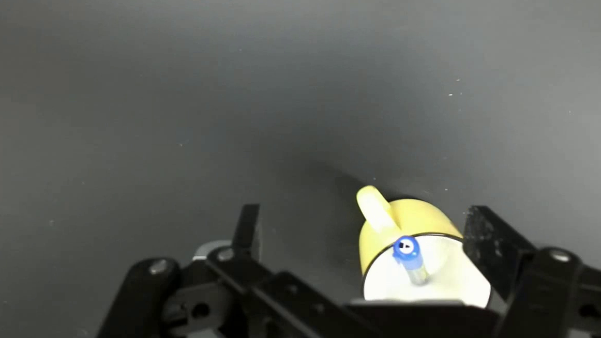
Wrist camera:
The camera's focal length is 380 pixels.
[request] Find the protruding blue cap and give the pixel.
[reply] 406,250
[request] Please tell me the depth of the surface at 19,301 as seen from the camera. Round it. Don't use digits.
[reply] Forty-two centimetres
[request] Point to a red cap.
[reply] Red cap not found
